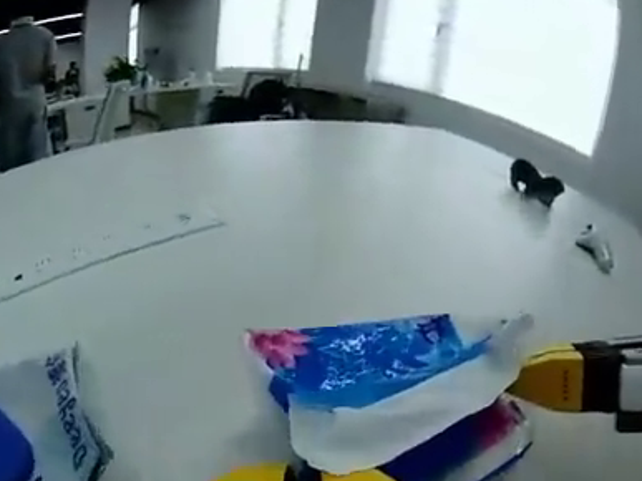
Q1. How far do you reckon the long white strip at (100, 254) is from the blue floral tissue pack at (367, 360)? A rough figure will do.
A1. I get 29 cm.

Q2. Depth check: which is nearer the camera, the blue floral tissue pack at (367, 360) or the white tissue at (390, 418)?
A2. I'd say the white tissue.

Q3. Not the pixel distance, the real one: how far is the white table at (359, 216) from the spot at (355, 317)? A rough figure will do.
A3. They're about 21 cm apart.

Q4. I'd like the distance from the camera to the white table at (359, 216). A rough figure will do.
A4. Somewhere near 46 cm.

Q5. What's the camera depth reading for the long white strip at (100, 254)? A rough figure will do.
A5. Roughly 30 cm.

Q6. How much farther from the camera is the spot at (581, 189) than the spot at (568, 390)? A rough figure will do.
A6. About 156 cm.

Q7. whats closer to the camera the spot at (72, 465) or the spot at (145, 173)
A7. Should be the spot at (72, 465).

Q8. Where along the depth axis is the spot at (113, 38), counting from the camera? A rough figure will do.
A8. I'd say 393 cm.

